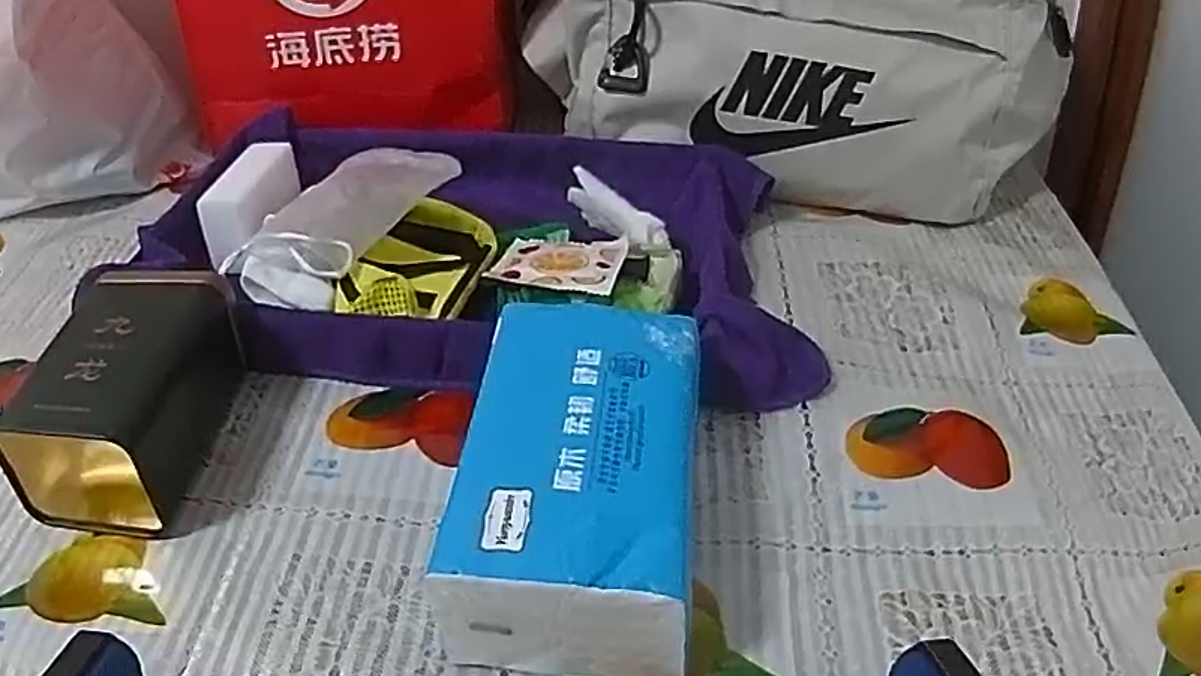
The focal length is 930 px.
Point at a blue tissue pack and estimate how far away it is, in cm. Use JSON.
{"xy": [558, 558], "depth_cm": 30.2}
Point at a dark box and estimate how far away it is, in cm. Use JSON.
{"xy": [108, 429], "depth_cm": 35.2}
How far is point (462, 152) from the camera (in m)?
0.598
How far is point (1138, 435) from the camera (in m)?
0.405
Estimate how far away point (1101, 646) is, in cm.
31.6
